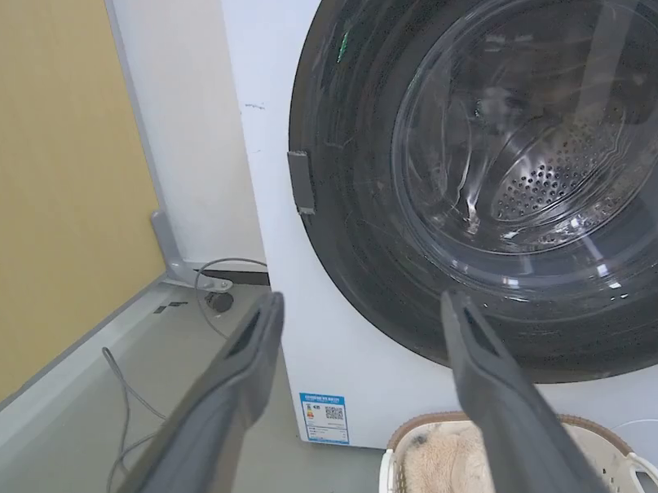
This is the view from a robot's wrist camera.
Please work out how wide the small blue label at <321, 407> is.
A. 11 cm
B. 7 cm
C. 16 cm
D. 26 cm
B. 7 cm
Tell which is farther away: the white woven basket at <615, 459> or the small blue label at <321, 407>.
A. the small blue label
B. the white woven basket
A. the small blue label
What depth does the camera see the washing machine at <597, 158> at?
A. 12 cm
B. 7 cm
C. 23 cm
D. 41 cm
D. 41 cm
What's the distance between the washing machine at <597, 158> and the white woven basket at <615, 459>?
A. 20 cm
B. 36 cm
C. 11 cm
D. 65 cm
B. 36 cm
